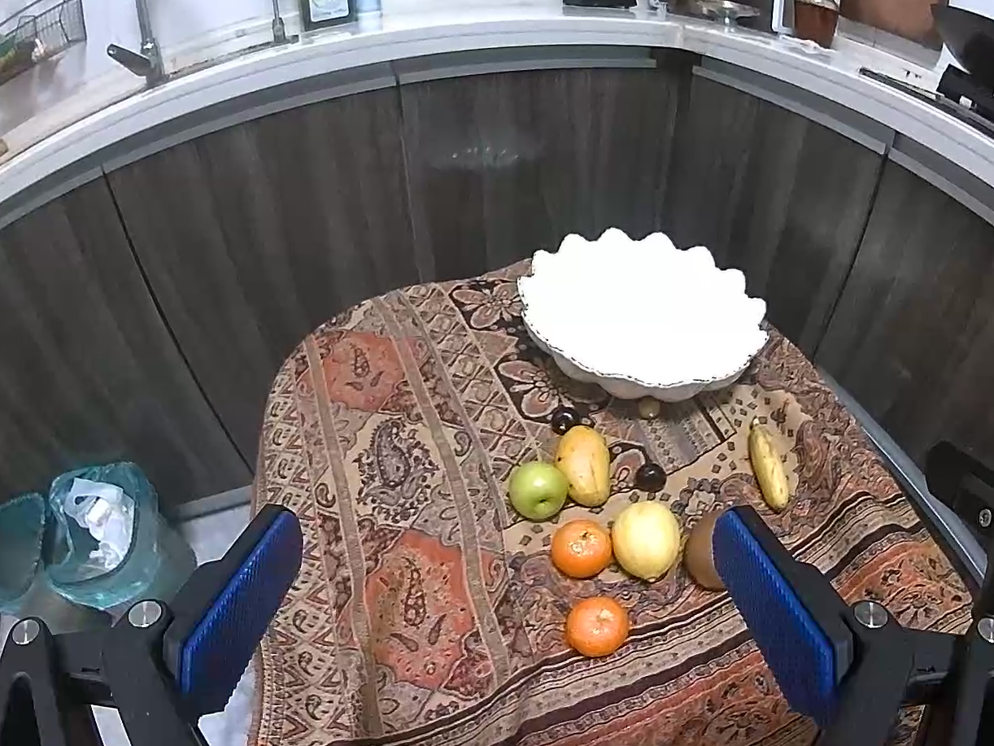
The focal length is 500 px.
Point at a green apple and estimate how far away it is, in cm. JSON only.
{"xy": [538, 487], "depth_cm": 39.6}
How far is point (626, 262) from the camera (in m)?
0.64
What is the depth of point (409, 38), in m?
0.49
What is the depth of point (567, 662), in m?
0.32
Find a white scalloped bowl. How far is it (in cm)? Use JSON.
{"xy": [642, 318], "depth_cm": 59.5}
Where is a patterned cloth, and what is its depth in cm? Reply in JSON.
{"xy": [429, 726], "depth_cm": 28.2}
